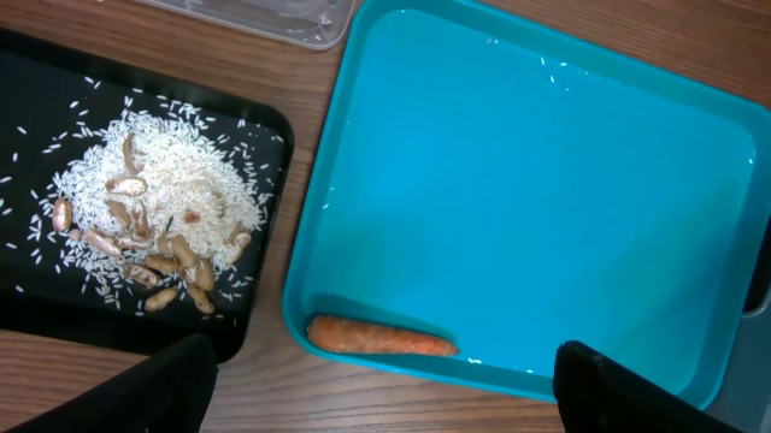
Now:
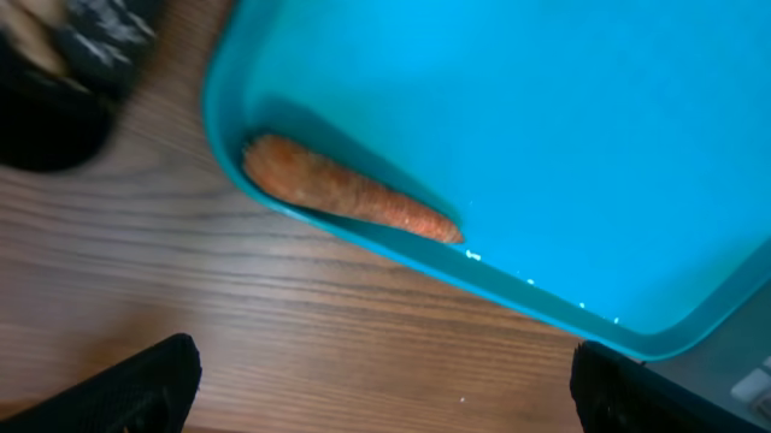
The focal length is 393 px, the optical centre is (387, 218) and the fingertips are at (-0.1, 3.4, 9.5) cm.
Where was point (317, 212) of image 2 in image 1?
[354, 354]
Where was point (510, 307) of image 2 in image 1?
[524, 396]
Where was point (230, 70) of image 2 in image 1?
[293, 286]
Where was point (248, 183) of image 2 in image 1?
[312, 346]
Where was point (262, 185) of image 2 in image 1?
[319, 346]
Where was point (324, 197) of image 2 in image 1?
[356, 344]
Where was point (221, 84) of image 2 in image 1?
[289, 295]
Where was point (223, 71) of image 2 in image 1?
[289, 288]
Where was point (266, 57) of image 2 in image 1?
[310, 275]
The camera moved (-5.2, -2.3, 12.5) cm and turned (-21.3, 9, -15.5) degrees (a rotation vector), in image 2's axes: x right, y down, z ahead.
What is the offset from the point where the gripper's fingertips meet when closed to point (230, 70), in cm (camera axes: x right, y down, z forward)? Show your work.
Match in image 1: (293, 286)
Lens distortion: small, but the point shifts too little to triangulate reliably
Depth ≈ 16.4 cm
Right of the camera = (x − centre x) × depth ÷ focal length = (230 − 387) × 16.4 ÷ 393 = -6.6 cm
Down from the camera = (y − centre y) × depth ÷ focal length = (70 − 218) × 16.4 ÷ 393 = -6.2 cm
Offset = (right, down, depth) − fingertips = (-6.6, -6.2, 16.4) − (-0.1, 3.4, 9.5) = (-6.5, -9.6, 6.9) cm
Would closing now pinch that exact spot? no
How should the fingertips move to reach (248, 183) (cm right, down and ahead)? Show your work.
Match in image 1: (312, 346)
Lens distortion: small, but the point shifts too little to triangulate reliably
Depth ≈ 17.8 cm
Right of the camera = (x − centre x) × depth ÷ focal length = (248 − 387) × 17.8 ÷ 393 = -6.3 cm
Down from the camera = (y − centre y) × depth ÷ focal length = (183 − 218) × 17.8 ÷ 393 = -1.6 cm
Offset = (right, down, depth) − fingertips = (-6.3, -1.6, 17.8) − (-0.1, 3.4, 9.5) = (-6.2, -5.0, 8.3) cm
Would closing now pinch that exact spot? no
